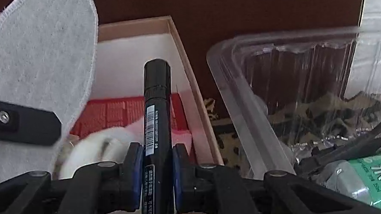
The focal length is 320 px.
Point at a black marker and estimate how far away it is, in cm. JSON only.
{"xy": [155, 104], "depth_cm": 14.1}
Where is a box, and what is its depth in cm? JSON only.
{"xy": [185, 61], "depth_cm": 22.5}
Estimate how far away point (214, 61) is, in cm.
22.2
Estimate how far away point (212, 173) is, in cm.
9.1
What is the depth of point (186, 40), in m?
0.300
